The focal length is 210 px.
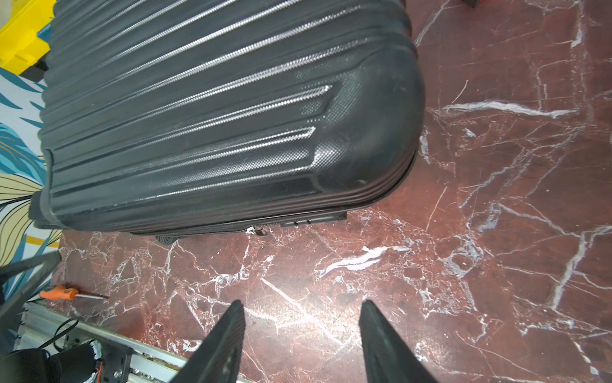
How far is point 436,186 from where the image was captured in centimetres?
28.3

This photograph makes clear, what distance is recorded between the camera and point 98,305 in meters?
0.467

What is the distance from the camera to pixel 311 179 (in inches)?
4.80

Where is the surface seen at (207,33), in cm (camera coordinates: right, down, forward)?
(-6.7, -10.4, 15.4)

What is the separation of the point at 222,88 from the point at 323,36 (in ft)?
0.233

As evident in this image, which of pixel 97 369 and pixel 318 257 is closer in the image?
pixel 318 257

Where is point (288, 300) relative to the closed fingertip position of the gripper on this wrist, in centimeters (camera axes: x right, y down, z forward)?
(-2.0, 10.6, 23.1)

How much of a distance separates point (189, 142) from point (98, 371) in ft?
1.795

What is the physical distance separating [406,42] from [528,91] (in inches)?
10.65

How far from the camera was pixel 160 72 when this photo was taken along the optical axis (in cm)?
16.5

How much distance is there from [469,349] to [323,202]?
0.262 m

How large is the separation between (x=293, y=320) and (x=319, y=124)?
296mm

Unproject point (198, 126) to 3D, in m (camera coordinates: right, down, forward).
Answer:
(-0.069, -0.039, 0.146)

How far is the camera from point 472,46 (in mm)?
294

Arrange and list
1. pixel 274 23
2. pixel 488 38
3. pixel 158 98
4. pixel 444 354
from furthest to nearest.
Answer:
pixel 488 38
pixel 444 354
pixel 158 98
pixel 274 23

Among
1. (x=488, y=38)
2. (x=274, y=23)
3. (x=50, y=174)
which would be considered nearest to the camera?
(x=274, y=23)

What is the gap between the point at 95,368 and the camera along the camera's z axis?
414mm

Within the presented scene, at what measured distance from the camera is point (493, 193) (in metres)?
0.262

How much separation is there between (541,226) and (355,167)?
0.278 meters

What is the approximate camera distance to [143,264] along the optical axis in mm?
440

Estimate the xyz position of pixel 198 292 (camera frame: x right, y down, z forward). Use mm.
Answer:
(-184, 172, 384)

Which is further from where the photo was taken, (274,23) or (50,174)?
(50,174)

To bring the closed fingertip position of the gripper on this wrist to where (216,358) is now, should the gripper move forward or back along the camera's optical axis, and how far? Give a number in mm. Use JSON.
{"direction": "back", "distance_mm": 29}

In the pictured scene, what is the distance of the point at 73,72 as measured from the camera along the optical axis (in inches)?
8.15

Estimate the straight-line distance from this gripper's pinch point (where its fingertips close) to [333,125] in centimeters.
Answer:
8.6

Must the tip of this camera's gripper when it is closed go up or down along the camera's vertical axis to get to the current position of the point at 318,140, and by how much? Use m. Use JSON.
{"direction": "up", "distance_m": 0.075}
